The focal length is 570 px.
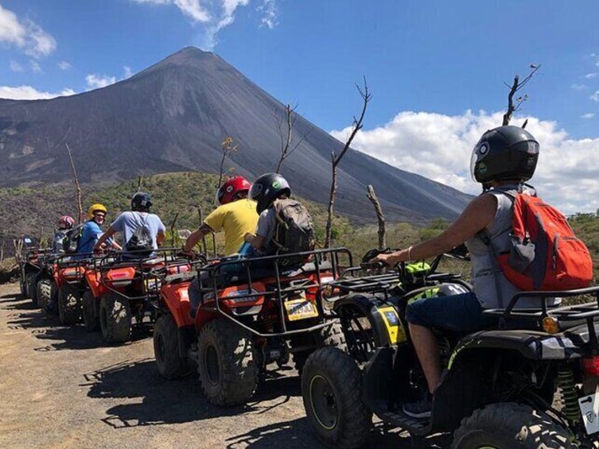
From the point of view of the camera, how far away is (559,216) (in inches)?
115

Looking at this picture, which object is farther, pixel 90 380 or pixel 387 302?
pixel 90 380

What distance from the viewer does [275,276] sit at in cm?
539

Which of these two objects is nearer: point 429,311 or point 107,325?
point 429,311

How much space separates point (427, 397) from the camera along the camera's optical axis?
3707 mm

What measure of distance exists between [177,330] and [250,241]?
162 cm

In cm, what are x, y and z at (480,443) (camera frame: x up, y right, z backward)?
(-104, 86, -274)

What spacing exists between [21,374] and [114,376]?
4.01 ft

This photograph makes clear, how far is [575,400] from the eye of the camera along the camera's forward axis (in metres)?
2.73

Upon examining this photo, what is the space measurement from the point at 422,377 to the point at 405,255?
37.2 inches

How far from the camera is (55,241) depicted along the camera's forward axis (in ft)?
45.8

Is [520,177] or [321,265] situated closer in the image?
[520,177]

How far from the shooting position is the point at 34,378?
6681mm

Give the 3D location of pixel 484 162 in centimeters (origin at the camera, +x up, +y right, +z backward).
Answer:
(34, 101, -315)

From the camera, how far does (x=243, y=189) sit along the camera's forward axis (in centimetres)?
629

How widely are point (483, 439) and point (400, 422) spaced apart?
84cm

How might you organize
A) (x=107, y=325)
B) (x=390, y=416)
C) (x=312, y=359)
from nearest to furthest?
1. (x=390, y=416)
2. (x=312, y=359)
3. (x=107, y=325)

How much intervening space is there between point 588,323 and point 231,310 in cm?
328

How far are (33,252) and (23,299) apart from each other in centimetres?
151

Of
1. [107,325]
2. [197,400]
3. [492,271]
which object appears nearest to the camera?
[492,271]

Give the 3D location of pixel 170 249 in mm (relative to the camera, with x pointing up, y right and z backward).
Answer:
(-357, -1807, -7995)

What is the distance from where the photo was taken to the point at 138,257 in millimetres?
8369

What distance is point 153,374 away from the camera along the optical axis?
264 inches
